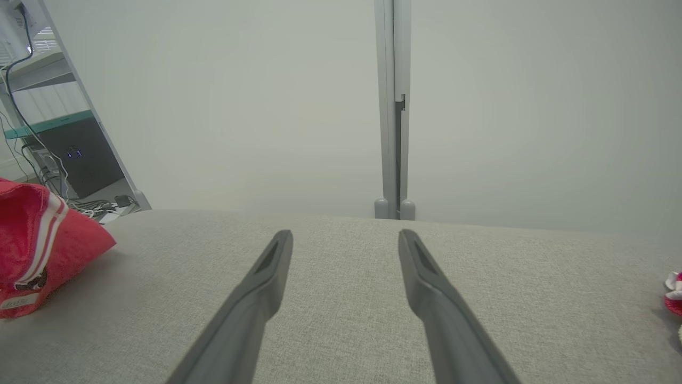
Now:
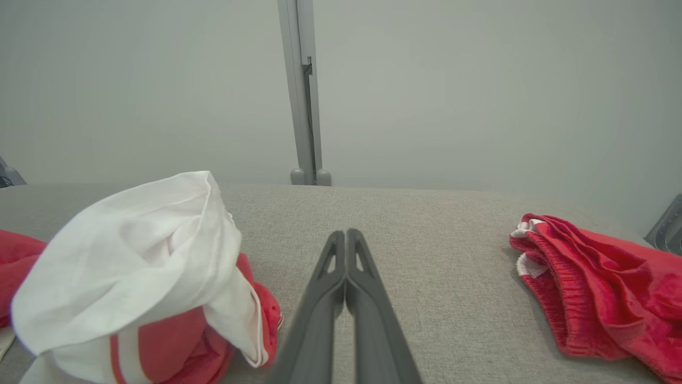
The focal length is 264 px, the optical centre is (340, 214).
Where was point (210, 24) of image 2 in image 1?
[313, 71]
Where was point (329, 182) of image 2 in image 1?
[414, 213]
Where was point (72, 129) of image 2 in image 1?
[190, 161]
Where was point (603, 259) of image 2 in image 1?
out of view
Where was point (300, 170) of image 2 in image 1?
[385, 200]
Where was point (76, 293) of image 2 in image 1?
moved
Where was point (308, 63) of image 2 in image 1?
[401, 100]
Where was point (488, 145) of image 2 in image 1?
[600, 178]
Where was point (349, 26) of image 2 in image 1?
[445, 64]
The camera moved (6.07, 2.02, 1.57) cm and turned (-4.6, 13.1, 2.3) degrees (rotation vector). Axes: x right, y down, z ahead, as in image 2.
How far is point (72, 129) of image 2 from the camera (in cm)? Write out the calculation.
Match in image 1: (190, 161)
Lens distortion: too large to triangulate
Depth by eye ≈ 71.3 cm
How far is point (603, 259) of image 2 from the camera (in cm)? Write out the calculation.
Match in image 1: out of view, so can't triangulate
Depth by eye ≈ 17.1 cm
